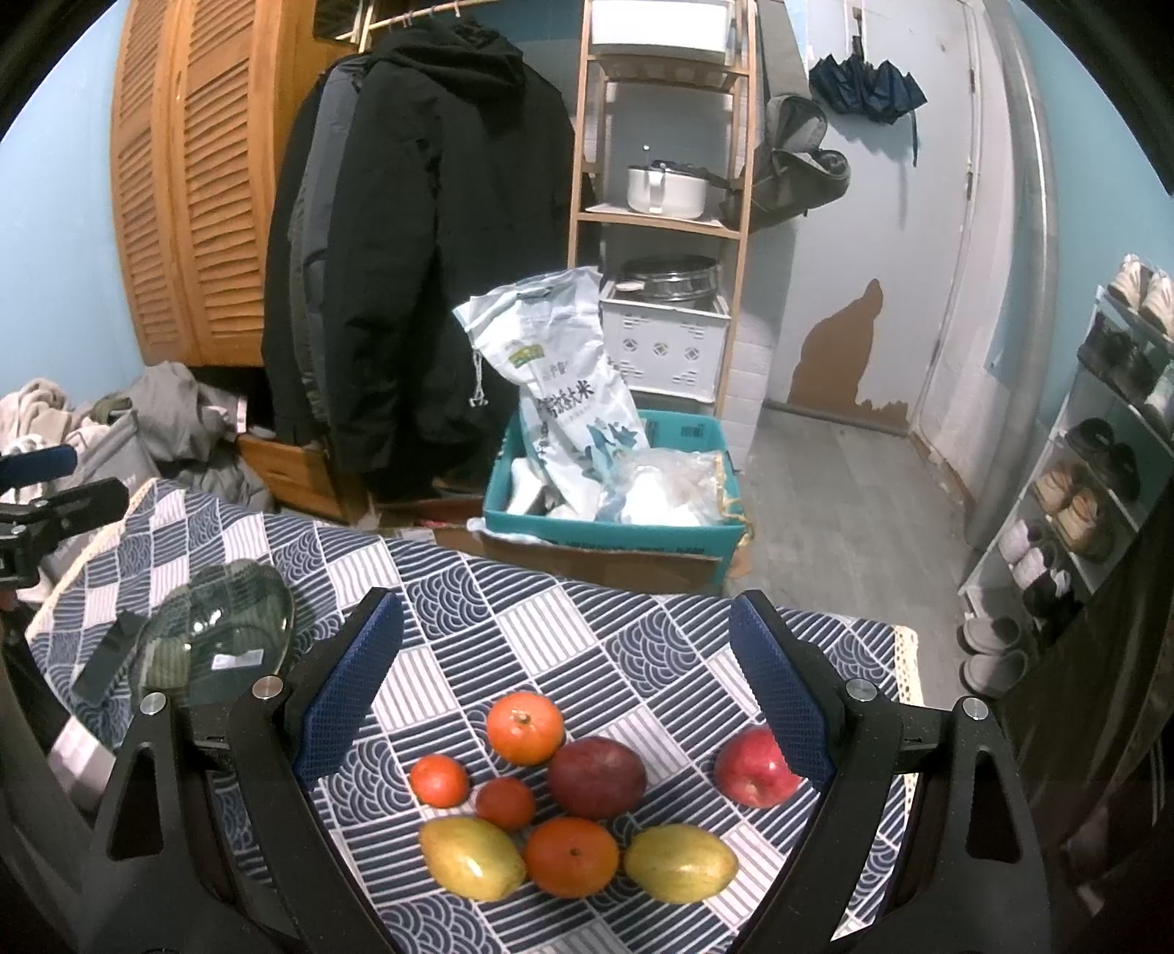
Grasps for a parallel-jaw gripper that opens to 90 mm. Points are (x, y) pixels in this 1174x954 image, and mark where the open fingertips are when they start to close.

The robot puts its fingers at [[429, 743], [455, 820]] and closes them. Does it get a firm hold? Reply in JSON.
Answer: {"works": false, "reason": "blocked"}

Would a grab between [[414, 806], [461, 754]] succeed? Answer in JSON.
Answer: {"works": true}

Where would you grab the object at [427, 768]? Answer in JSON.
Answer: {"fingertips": [[416, 812], [471, 759]]}

